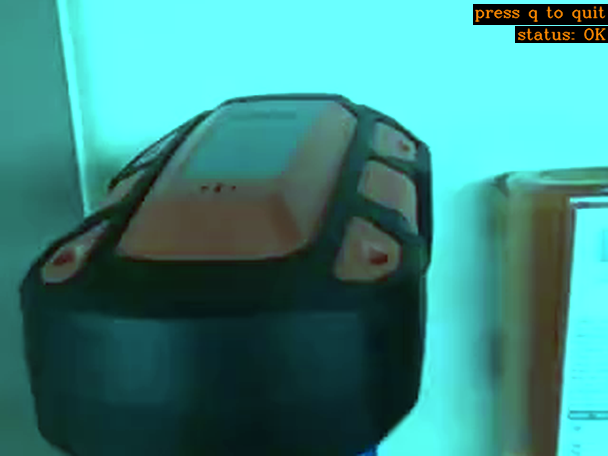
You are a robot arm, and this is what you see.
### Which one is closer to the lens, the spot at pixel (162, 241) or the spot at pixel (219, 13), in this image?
the spot at pixel (162, 241)

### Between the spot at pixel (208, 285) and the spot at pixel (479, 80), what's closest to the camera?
the spot at pixel (208, 285)

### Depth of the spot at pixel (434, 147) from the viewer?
around 11.5 in

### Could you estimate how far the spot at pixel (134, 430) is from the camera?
around 3.3 in

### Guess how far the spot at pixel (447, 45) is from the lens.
around 11.3 in

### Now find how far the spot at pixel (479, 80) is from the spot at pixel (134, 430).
around 9.3 in

